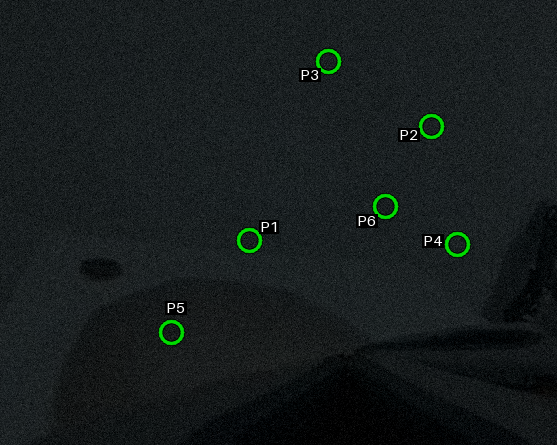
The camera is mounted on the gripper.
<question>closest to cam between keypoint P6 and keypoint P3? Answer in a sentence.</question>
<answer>In the depth comparison of keypoint P6 and keypoint P3, the closer one is keypoint P3.</answer>
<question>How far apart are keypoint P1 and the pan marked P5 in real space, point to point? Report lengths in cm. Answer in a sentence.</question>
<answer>The distance separating keypoint P1 and the pan marked P5 is roughly 62.6 cm.</answer>
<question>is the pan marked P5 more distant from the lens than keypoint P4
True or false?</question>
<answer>False</answer>
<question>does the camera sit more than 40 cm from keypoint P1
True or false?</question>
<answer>True</answer>
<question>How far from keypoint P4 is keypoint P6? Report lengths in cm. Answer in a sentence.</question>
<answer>Going straight from keypoint P6 to keypoint P4 covers 56.9 cm.</answer>
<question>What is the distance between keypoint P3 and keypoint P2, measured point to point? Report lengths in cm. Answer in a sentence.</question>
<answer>The vector from keypoint P3 to keypoint P2 has a length of 51.4 cm.</answer>
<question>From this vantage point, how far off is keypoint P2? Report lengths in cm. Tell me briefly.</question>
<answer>The depth of keypoint P2 is 110.5 cm.</answer>
